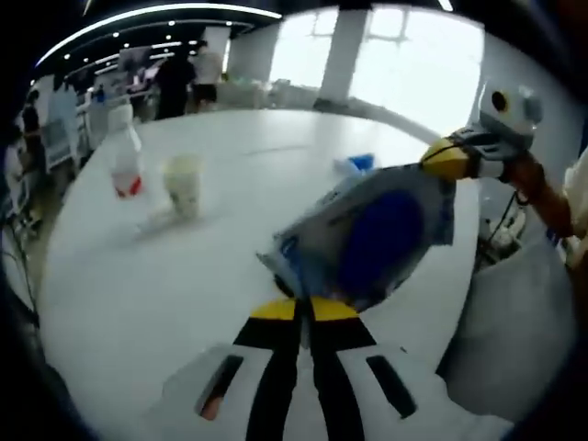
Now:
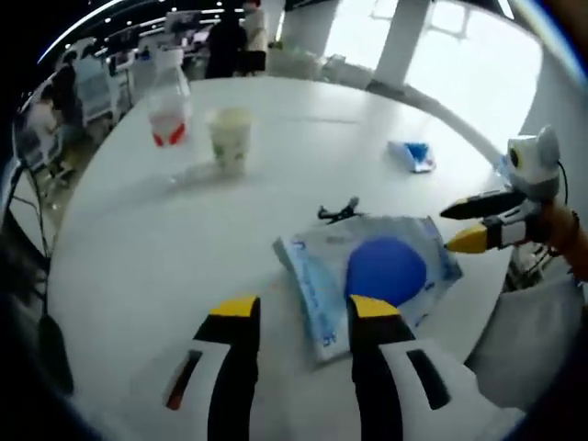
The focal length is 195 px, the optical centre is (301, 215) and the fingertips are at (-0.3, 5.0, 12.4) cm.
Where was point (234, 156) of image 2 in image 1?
[188, 200]
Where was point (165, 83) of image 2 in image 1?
[120, 138]
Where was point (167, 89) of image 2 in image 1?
[122, 145]
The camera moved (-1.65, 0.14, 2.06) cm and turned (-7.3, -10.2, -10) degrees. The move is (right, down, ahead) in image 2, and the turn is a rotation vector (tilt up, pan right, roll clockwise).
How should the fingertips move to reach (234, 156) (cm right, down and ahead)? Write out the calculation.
In image 1: (188, 200)
Lens distortion: too large to triangulate
Depth ≈ 23.0 cm
Right of the camera ≈ -8.5 cm
Down from the camera ≈ -7.5 cm
From the fingertips = (right, down, depth) - fingertips = (-8.5, -7.5, 23.0) - (-0.3, 5.0, 12.4) = (-8.2, -12.5, 10.6) cm
Would closing now pinch that exact spot? no
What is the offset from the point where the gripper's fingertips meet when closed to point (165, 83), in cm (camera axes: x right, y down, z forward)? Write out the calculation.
In image 1: (120, 138)
Lens distortion: too large to triangulate
Depth ≈ 13.2 cm
Right of the camera ≈ -14.4 cm
Down from the camera ≈ -14.0 cm
From the fingertips = (right, down, depth) - fingertips = (-14.4, -14.0, 13.2) - (-0.3, 5.0, 12.4) = (-14.1, -19.0, 0.8) cm
Would closing now pinch that exact spot? no
